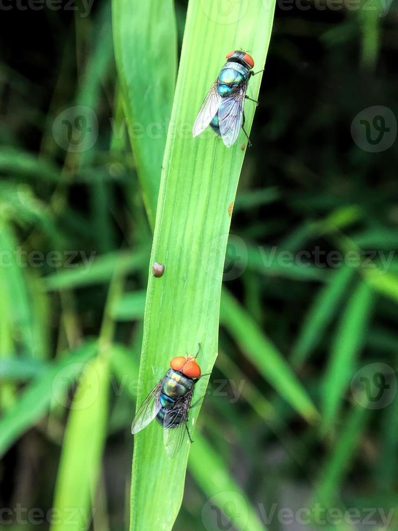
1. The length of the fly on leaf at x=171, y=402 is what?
Approx. 10 mm
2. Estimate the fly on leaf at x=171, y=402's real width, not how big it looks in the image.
Approx. 5 mm
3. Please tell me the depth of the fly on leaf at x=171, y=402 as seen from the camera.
Approx. 69 mm
